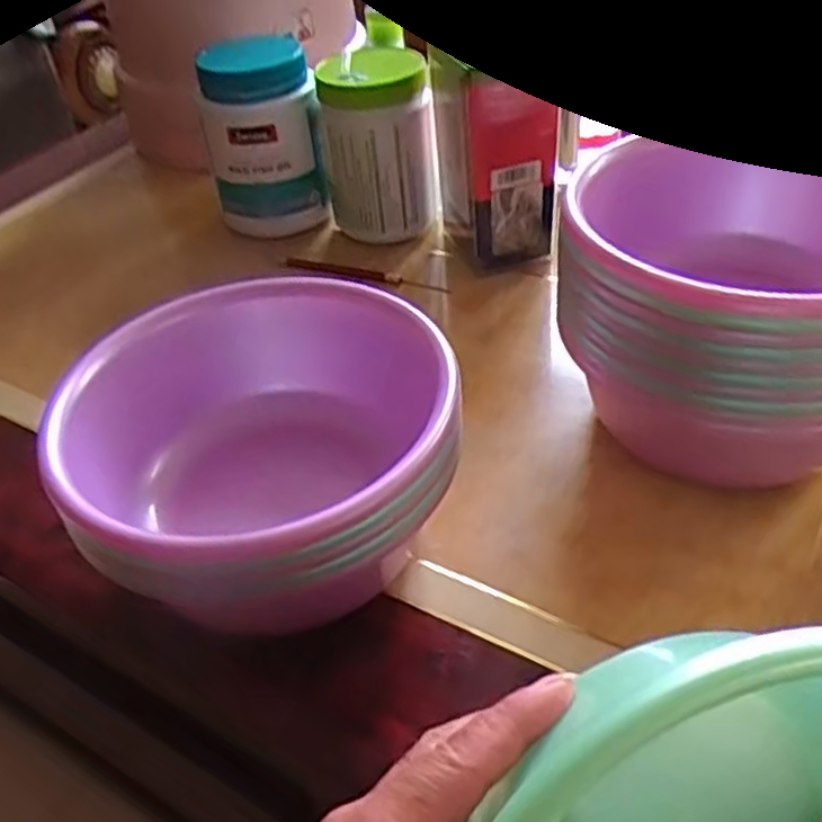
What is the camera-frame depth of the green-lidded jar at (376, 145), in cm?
79.7
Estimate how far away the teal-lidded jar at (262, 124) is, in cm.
82.1
